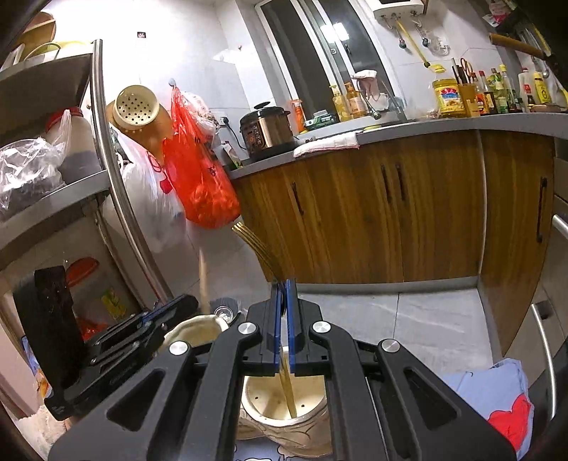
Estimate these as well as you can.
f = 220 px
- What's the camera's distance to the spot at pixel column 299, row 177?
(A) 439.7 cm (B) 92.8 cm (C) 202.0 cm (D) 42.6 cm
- (B)
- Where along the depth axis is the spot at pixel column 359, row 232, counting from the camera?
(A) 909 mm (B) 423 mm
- (A)
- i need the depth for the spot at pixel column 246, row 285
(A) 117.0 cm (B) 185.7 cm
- (A)
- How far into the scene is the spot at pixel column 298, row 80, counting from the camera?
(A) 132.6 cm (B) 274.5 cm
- (A)
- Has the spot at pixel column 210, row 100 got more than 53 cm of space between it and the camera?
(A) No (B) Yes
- (B)
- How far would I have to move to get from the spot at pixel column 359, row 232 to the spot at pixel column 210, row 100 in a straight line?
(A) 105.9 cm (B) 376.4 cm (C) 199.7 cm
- (A)
